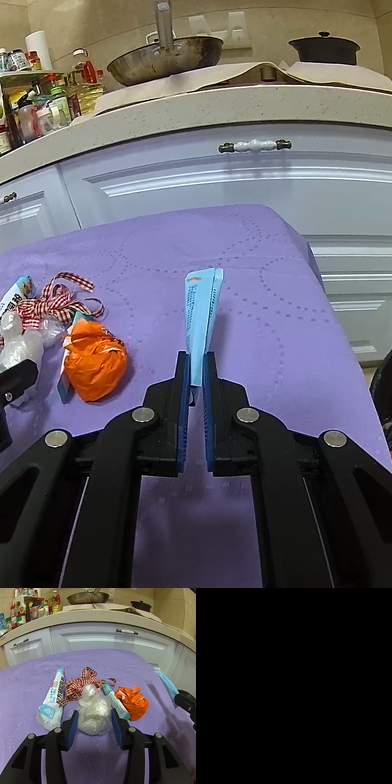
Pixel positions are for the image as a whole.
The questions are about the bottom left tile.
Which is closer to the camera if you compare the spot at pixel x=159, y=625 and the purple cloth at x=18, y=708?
The purple cloth at x=18, y=708 is in front.
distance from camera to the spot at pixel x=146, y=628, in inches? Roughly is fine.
About 15 inches.
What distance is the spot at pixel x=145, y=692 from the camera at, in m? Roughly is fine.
0.18 metres or so.
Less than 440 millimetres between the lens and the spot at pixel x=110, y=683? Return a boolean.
True
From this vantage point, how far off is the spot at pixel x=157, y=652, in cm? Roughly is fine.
About 48 centimetres.
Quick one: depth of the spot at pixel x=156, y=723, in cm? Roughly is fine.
13 centimetres from the camera.
